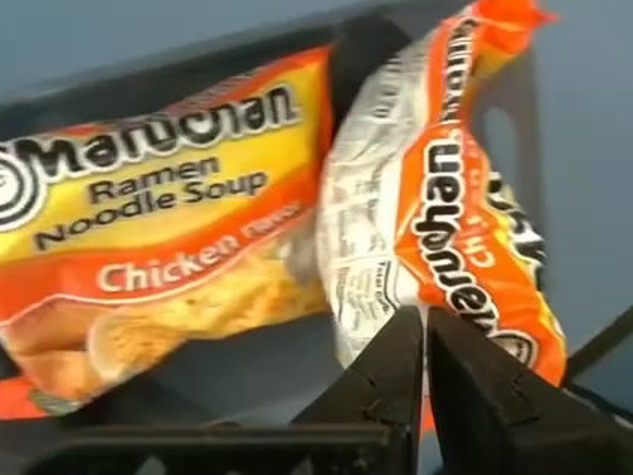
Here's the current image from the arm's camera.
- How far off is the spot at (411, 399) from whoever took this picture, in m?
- 0.064 metres.
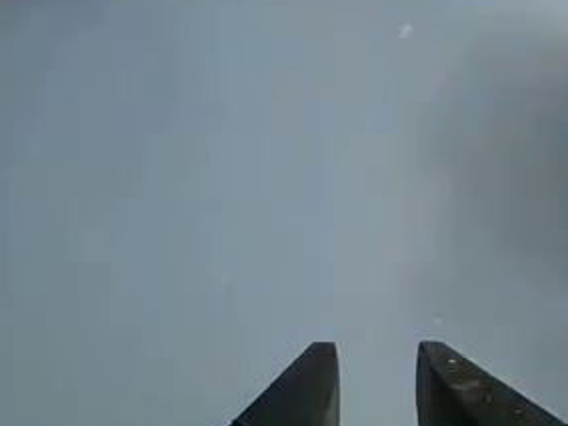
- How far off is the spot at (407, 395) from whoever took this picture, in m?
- 0.234 metres.
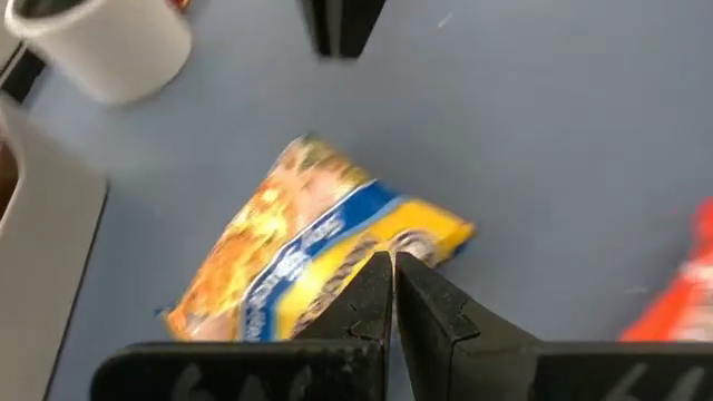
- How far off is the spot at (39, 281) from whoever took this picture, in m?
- 0.202 metres.
